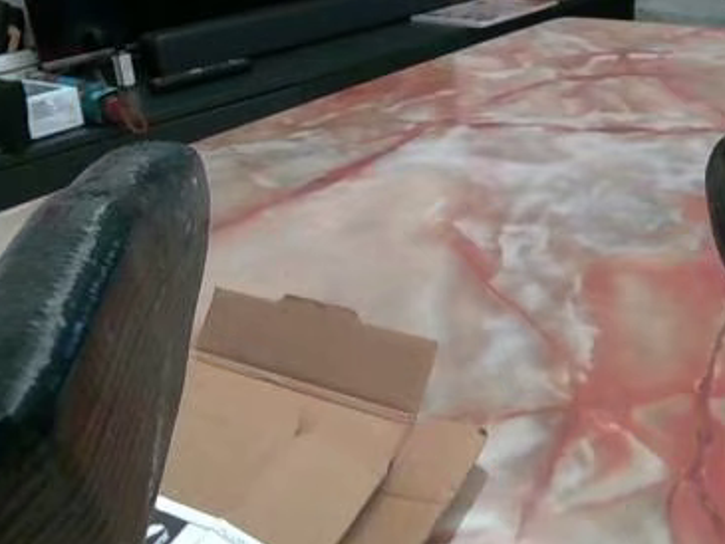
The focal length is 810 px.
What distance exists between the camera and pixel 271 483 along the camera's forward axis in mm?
256

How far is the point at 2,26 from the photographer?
1.378 meters

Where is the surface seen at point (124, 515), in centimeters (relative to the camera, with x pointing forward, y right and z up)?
(7.3, -2.1, -2.2)

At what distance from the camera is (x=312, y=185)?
1.606 ft

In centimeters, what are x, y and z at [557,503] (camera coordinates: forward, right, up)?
(24.3, 5.8, -6.9)

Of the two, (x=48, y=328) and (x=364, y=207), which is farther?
(x=364, y=207)

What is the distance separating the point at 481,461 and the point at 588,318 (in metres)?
0.096

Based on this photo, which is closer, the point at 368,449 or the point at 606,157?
the point at 368,449

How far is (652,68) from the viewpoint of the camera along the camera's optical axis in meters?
0.653

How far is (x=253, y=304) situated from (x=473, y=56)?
1.646 feet

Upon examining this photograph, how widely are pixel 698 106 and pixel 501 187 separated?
0.643 feet

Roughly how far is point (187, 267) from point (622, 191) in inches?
15.09

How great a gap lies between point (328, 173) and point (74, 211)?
1.431ft

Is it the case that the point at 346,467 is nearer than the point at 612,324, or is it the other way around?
the point at 346,467

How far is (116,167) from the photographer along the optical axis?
83 millimetres

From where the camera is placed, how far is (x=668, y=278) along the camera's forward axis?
13.76 inches

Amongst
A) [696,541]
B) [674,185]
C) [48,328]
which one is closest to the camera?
[48,328]

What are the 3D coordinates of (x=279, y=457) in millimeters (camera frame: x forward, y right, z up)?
(267, -28, -61)

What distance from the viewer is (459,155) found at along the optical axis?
0.510 m

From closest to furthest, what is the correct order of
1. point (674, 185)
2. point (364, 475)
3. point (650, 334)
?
point (364, 475) < point (650, 334) < point (674, 185)

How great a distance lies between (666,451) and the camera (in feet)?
0.846

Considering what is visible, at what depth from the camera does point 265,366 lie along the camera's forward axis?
0.316 meters

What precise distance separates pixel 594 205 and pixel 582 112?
16.4cm
